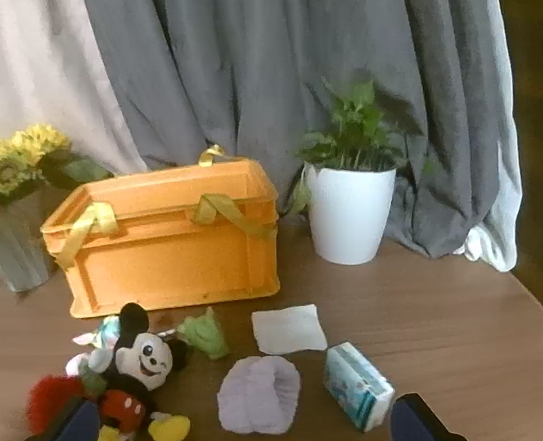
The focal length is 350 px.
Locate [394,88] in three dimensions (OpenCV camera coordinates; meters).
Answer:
(0.195, -0.217, 0.515)

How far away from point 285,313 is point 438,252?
299mm

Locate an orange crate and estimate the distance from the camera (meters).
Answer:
(176, 253), 0.416 meters

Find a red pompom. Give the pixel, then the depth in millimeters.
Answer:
[49,397], 237 millimeters

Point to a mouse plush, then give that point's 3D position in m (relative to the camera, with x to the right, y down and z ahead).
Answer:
(138,374), at (-0.123, 0.140, 0.289)

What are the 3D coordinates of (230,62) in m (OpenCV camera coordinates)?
(-0.064, -0.279, 0.574)

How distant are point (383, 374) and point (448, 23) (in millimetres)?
475

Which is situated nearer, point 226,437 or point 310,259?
point 226,437

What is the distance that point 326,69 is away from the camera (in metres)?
0.573

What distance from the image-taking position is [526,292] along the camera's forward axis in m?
0.466

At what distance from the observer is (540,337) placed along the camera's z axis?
14.58 inches

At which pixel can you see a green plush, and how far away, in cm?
(207,334), 34.2 cm

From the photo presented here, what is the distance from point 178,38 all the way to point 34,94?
280 millimetres

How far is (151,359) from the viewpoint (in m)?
0.302

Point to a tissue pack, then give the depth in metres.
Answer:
(357, 394), 0.269 metres

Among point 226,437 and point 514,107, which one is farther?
point 514,107

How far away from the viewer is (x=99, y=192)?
0.522 m

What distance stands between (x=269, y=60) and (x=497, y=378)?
20.81 inches

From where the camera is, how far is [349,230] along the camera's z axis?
20.05 inches

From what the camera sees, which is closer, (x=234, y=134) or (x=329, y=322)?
(x=329, y=322)

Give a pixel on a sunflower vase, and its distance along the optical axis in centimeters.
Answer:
(14, 253), 45.5 centimeters

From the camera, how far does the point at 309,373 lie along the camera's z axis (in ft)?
1.115

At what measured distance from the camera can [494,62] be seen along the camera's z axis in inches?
17.19
